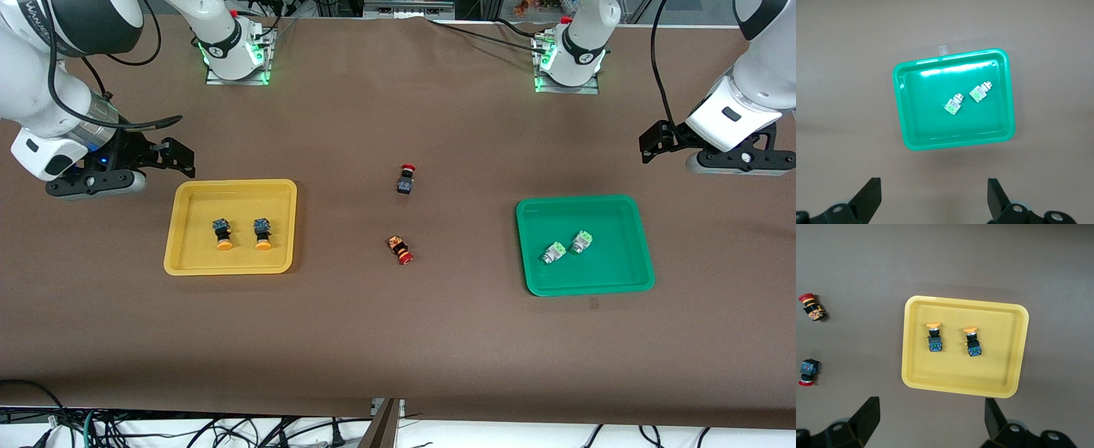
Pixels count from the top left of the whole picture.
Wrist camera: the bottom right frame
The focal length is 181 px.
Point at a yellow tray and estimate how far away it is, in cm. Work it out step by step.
Location: (958, 378)
Edge pixels: (903, 341), (1023, 352)
Apparent span = sqrt((1023 - 903)^2 + (352 - 341)^2) = 121 px
Physical span: about 33.2 cm
Distance = focal length * physical span / apparent span = 181 * 33.2 / 121 = 49.7 cm
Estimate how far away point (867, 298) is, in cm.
52.2
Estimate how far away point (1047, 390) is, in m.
0.525
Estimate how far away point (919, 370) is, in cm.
54.6
